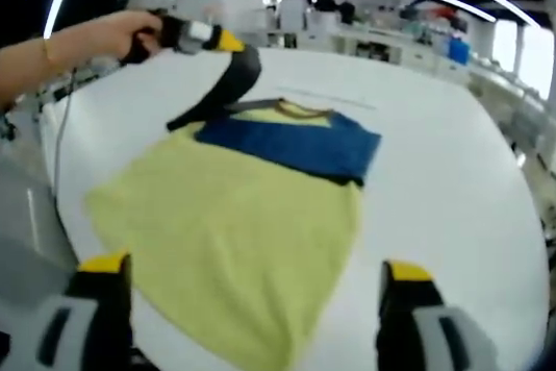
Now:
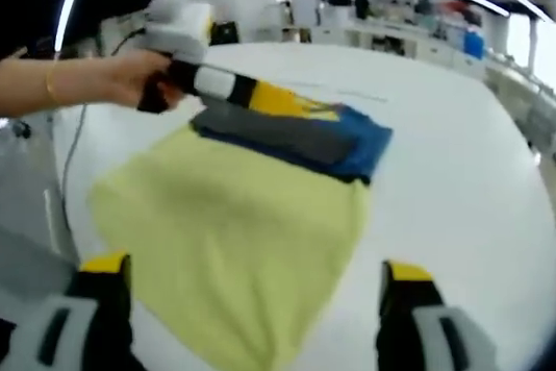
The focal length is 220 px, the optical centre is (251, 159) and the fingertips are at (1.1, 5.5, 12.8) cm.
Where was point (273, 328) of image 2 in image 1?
[286, 319]
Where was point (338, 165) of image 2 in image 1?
[332, 168]
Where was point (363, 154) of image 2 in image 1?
[355, 158]
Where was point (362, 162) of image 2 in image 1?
[355, 165]
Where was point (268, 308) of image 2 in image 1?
[277, 302]
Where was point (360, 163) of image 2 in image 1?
[353, 166]
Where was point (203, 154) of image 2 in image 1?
[200, 158]
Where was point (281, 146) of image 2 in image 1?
[276, 150]
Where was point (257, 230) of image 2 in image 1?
[258, 230]
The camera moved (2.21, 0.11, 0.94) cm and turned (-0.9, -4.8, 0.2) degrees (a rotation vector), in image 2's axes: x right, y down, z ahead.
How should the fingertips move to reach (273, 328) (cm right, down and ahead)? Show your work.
Match in image 1: (286, 319)
Lens distortion: too large to triangulate
Estimated depth ≈ 13.4 cm
Right of the camera ≈ 1.7 cm
Down from the camera ≈ 13.2 cm
Offset = (right, down, depth) − fingertips = (1.7, 13.2, 13.4) − (1.1, 5.5, 12.8) = (0.6, 7.7, 0.6) cm
Is that point where the fingertips would close? no
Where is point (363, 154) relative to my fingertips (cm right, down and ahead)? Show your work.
Match in image 1: (355, 158)
Lens distortion: too large to triangulate
Estimated depth ≈ 26.9 cm
Right of the camera ≈ 15.2 cm
Down from the camera ≈ -0.6 cm
Offset = (right, down, depth) − fingertips = (15.2, -0.6, 26.9) − (1.1, 5.5, 12.8) = (14.1, -6.1, 14.1) cm
Is that point where the fingertips would close? no
